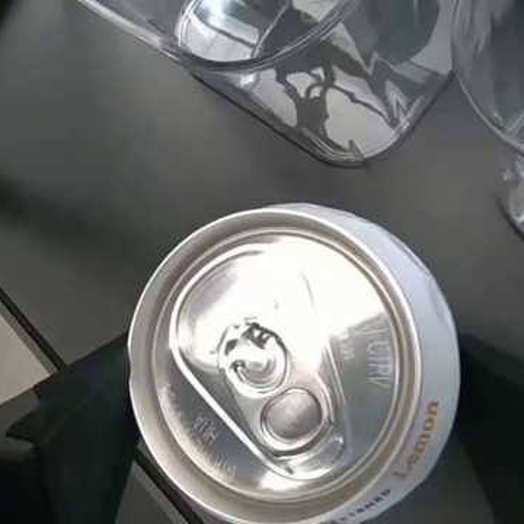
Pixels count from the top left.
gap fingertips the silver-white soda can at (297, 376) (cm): 2.9
